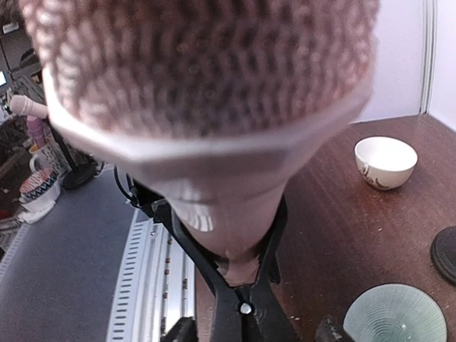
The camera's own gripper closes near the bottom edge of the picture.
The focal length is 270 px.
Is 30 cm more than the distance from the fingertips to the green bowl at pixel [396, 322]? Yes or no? Yes.
